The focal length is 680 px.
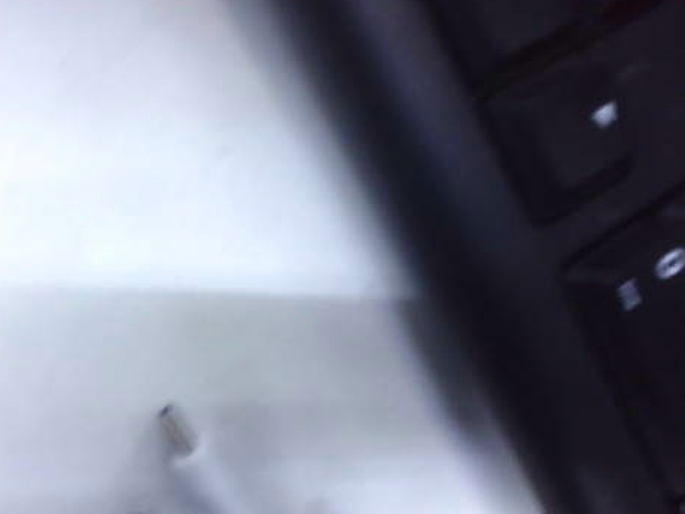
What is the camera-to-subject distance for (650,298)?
99mm

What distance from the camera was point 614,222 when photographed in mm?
101

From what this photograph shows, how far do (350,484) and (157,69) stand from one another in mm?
72

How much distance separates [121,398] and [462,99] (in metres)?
0.065

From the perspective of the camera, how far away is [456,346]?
4.43 inches

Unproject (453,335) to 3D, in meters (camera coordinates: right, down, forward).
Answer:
(0.018, 0.013, 0.111)

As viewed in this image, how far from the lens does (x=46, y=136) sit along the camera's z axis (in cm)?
9.5

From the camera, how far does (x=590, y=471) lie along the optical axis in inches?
4.01

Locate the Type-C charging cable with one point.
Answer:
[212, 484]

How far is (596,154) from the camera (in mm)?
98

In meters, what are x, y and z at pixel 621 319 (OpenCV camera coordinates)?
(0.039, 0.009, 0.099)

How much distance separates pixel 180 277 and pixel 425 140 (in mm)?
41

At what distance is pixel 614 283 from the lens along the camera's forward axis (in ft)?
0.319

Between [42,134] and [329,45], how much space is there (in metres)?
0.043

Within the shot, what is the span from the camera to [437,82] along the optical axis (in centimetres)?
9.3
